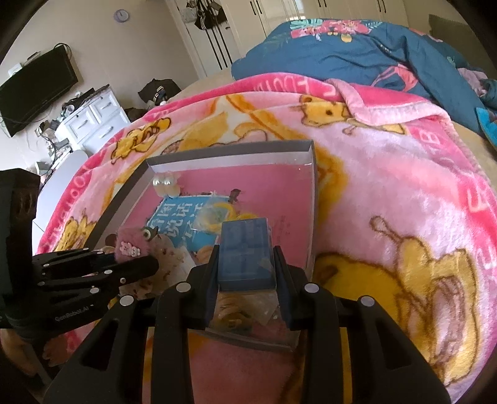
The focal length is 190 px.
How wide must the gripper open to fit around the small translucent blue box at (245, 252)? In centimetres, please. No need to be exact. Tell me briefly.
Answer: Probably around 3 cm.
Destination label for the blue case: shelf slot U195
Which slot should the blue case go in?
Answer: The blue case should go in shelf slot U195.
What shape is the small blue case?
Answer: Rectangular
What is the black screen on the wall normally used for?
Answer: Watching shows and videos
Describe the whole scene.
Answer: A black gripper reaches toward an open-looking box of small items resting on a bed. The bed has a pink blanket with yellow cartoon figures, and a blue patterned cover lies behind it. White furniture and a wall-mounted screen are in the background.
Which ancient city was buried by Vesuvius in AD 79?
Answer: Pompeii
